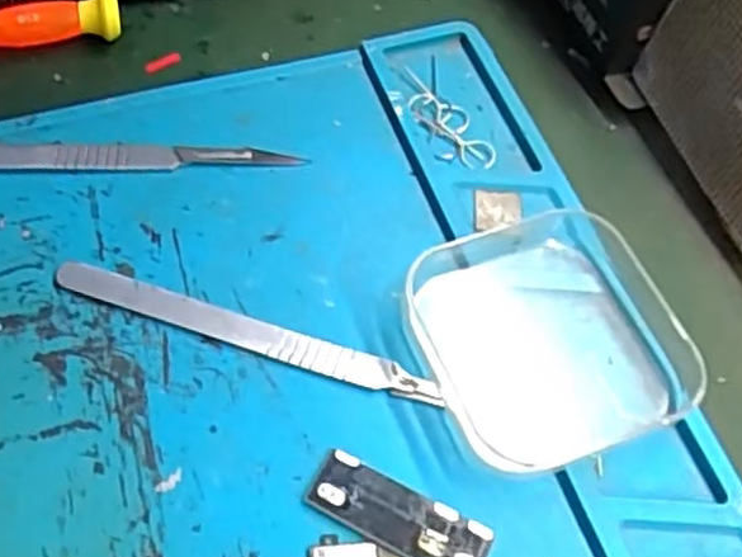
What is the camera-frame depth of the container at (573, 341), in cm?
22.1
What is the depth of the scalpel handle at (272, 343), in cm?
22.9
